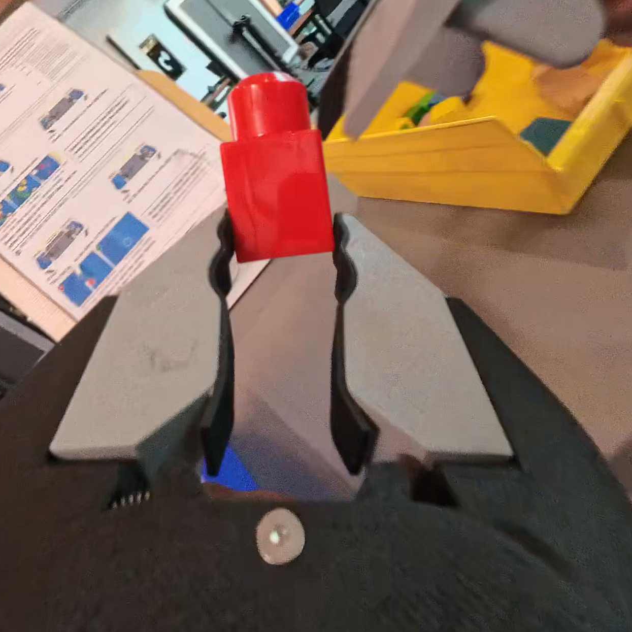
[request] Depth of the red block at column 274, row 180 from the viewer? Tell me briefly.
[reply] Somewhere near 12.1 cm.
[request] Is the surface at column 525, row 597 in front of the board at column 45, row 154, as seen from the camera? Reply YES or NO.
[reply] YES
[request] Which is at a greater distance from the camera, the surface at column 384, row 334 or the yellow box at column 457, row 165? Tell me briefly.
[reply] The more distant is the yellow box at column 457, row 165.
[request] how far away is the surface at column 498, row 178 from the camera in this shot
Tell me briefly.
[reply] It's about 28.9 cm away.
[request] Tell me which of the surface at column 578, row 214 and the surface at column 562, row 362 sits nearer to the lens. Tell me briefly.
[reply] The surface at column 562, row 362 is the nearer one.
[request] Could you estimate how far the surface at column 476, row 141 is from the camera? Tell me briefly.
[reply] 25.7 cm.
